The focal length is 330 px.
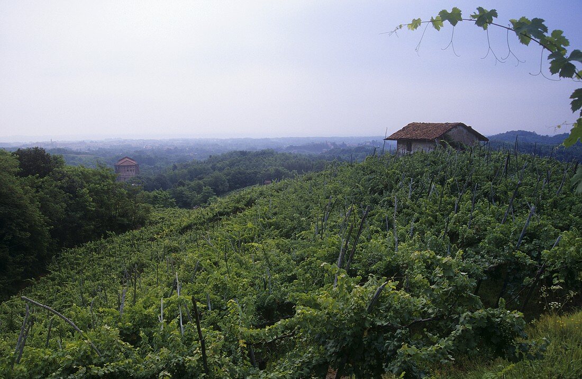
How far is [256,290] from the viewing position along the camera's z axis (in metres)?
7.23

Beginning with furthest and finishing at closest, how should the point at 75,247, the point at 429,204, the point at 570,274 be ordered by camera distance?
1. the point at 75,247
2. the point at 429,204
3. the point at 570,274

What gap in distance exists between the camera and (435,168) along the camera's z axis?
1248cm

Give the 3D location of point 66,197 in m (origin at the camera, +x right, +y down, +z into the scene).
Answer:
(-15.00, 0.57, 22.28)

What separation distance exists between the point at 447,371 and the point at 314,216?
730 cm

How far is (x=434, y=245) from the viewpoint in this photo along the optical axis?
22.5 feet

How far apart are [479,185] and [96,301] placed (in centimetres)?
1294

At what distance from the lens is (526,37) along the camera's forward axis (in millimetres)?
1779

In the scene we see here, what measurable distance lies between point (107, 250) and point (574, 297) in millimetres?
20962

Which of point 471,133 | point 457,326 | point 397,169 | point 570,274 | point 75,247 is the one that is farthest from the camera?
point 471,133

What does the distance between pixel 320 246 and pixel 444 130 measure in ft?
64.3

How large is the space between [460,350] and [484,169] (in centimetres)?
975

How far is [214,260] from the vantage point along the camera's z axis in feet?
34.7

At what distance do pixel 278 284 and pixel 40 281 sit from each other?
15.6 metres

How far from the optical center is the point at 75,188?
23609 millimetres

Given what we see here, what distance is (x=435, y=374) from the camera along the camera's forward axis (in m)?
4.49

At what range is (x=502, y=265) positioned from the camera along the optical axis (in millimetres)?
6449

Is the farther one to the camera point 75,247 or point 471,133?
point 471,133

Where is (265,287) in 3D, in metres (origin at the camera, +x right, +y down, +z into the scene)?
(-0.55, 2.15, 7.34)

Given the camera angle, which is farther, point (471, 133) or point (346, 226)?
point (471, 133)

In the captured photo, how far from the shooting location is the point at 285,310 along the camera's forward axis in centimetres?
711

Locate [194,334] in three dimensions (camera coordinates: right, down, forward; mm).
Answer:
(-1472, 2201, 5086)
